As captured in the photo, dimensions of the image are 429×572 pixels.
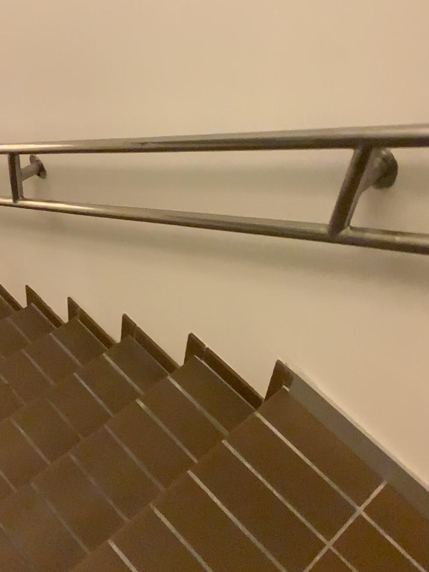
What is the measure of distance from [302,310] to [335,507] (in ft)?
1.34

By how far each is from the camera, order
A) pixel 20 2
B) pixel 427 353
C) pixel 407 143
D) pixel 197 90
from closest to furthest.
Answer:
1. pixel 407 143
2. pixel 427 353
3. pixel 197 90
4. pixel 20 2

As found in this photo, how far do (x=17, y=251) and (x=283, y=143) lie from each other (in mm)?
1586

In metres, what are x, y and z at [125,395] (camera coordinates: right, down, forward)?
(-0.24, 0.30, 1.93)

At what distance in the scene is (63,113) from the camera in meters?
1.83

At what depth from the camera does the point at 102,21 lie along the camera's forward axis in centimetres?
149

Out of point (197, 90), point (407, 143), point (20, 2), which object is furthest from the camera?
point (20, 2)

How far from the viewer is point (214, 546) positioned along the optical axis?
55.0 inches

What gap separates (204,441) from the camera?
171 cm

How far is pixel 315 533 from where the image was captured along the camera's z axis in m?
1.44

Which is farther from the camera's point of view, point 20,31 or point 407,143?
point 20,31

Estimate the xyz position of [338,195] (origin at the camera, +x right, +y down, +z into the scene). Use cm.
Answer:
(21, -15, 117)

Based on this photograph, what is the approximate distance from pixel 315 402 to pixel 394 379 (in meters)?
0.27

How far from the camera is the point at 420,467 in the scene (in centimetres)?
144

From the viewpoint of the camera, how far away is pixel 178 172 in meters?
1.59

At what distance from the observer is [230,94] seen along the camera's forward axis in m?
1.32

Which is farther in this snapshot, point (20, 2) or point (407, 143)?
point (20, 2)

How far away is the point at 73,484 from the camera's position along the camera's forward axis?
168 cm

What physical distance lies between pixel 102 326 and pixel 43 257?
13.7 inches

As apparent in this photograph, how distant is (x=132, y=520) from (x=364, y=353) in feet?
1.87

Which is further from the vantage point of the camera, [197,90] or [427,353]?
[197,90]

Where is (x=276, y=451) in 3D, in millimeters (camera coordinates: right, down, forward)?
(136, 360, 1551)

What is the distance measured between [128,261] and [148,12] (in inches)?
30.9
